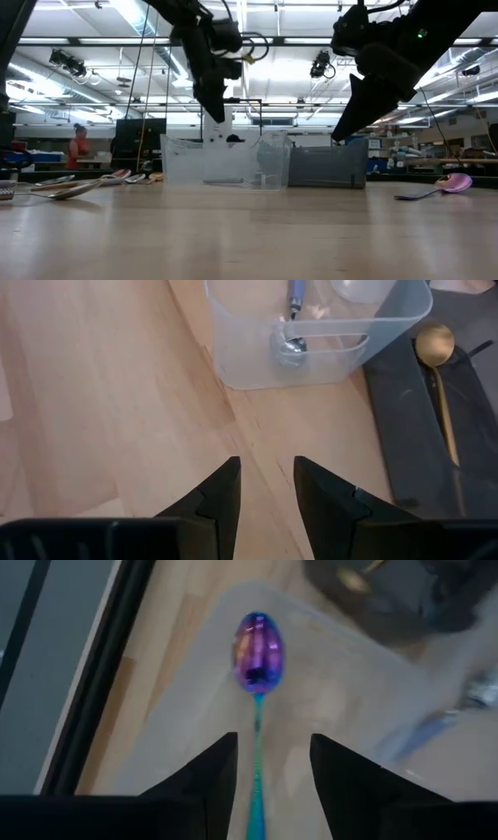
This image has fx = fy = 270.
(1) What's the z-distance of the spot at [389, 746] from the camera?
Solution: 8.9 in
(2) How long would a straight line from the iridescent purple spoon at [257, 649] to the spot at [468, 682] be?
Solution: 7.3 in
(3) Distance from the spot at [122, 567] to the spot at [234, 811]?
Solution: 9.6 in
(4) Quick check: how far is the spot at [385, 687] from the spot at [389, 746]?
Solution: 2.0 in
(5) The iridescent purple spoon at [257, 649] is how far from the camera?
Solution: 7.8 in
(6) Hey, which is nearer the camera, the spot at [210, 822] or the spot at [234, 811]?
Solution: the spot at [210, 822]
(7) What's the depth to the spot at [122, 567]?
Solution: 9.7 in
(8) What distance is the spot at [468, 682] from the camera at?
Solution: 8.7 in
